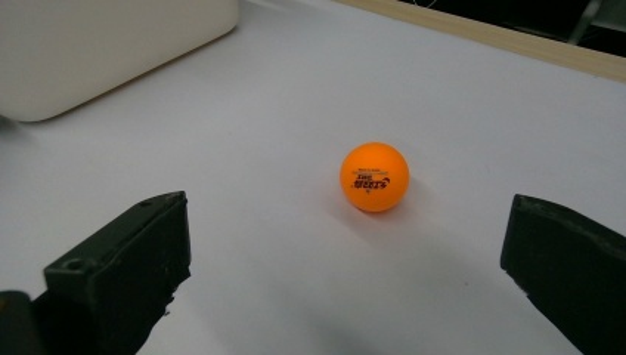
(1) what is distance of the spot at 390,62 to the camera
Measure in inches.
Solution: 11.9
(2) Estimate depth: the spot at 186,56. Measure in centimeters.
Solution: 33.5
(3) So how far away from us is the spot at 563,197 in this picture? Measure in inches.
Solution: 7.6
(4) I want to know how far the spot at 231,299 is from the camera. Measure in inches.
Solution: 6.5
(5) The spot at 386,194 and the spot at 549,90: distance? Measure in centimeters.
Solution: 19.9
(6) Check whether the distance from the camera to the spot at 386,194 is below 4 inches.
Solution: no
